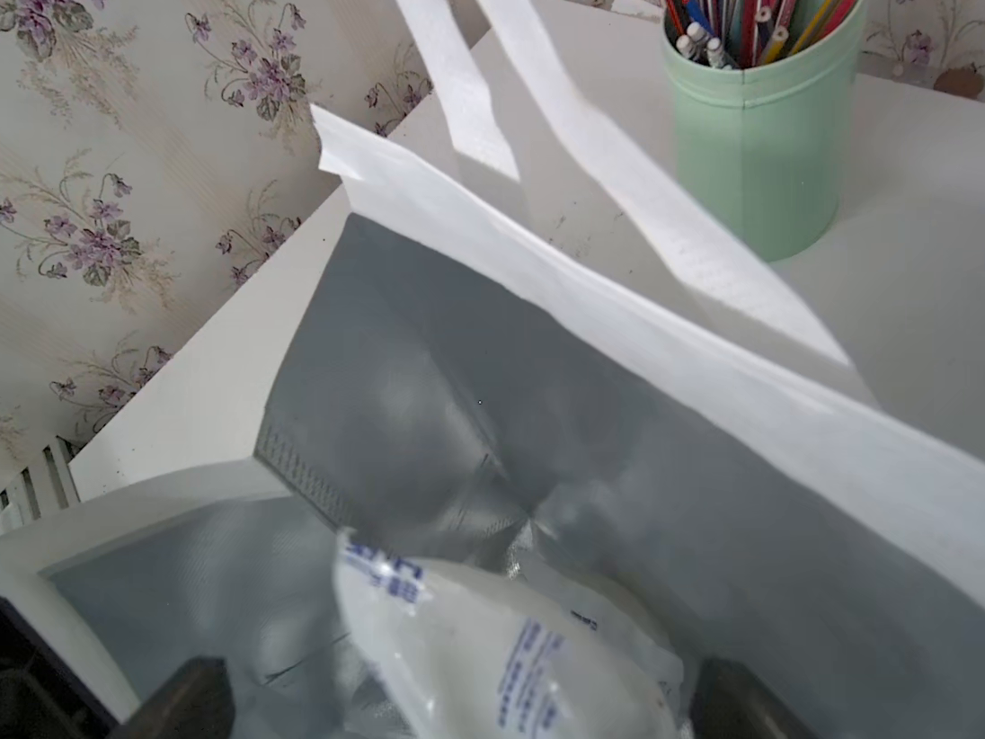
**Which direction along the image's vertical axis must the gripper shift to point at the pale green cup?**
Up

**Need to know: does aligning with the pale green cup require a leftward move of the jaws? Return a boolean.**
False

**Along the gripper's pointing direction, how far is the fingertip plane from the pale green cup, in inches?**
11.5 inches

